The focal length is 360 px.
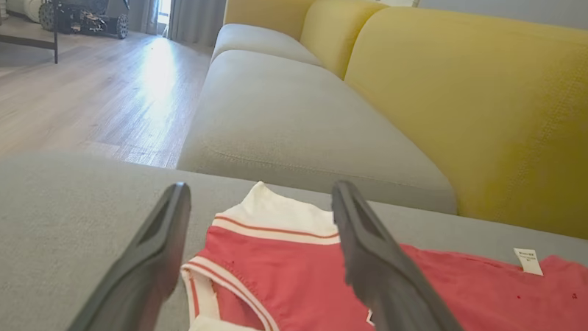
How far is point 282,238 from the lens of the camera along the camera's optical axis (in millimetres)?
358

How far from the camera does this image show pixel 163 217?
0.09m

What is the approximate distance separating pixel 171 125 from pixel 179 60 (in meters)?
1.37

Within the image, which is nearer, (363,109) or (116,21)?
(363,109)

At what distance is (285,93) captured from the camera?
3.316 feet

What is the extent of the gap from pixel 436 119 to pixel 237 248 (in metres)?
0.77

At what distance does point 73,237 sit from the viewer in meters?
0.31

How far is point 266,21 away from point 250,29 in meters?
0.47

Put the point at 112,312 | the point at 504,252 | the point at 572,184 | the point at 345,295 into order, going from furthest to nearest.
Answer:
1. the point at 572,184
2. the point at 504,252
3. the point at 345,295
4. the point at 112,312

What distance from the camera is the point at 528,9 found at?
45.28 inches

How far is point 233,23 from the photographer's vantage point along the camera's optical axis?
2819 mm

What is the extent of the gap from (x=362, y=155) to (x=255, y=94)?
34.7 cm

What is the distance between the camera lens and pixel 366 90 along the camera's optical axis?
1.42 metres

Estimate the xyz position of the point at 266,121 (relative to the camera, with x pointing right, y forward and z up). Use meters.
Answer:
(-0.059, 0.766, 0.094)

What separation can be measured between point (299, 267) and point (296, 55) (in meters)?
1.61

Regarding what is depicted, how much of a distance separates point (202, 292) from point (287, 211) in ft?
0.53

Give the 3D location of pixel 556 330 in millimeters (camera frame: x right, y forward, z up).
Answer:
(240, 345, -151)

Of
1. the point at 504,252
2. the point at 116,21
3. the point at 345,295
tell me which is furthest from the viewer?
the point at 116,21

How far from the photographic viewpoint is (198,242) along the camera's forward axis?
1.111 feet

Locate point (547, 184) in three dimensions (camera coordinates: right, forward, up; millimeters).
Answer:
(467, 702, -35)

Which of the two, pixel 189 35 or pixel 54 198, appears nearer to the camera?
pixel 54 198

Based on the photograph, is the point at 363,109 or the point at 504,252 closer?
the point at 504,252

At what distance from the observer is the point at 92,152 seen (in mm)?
1167
